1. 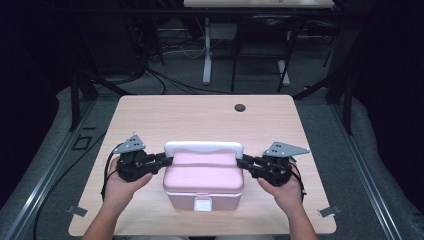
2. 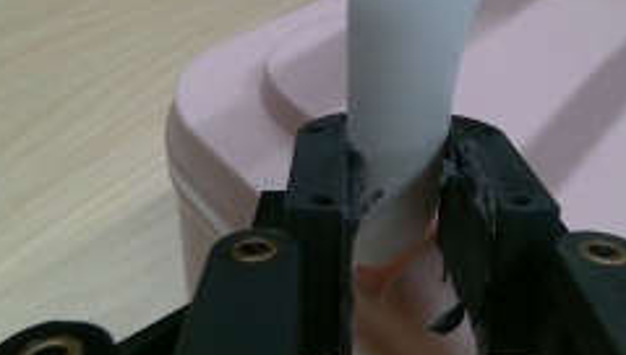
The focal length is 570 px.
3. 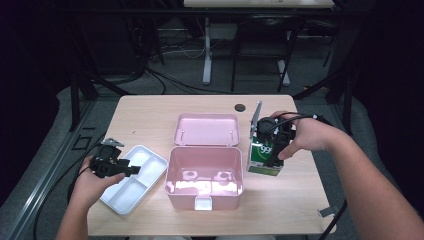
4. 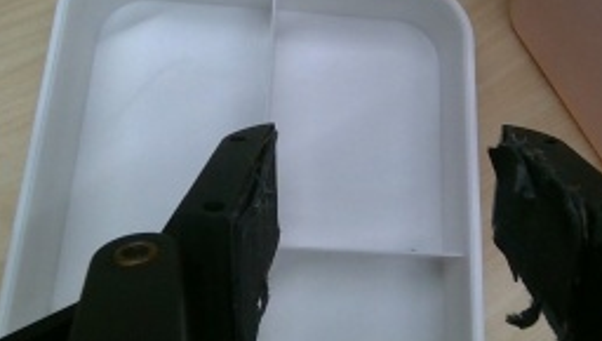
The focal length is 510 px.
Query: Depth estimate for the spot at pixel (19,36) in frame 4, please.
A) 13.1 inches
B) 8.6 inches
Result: B
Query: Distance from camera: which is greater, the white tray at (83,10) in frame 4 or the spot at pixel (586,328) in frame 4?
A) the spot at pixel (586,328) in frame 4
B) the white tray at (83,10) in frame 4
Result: B
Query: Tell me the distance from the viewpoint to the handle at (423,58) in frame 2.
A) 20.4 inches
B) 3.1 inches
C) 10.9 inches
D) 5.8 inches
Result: B
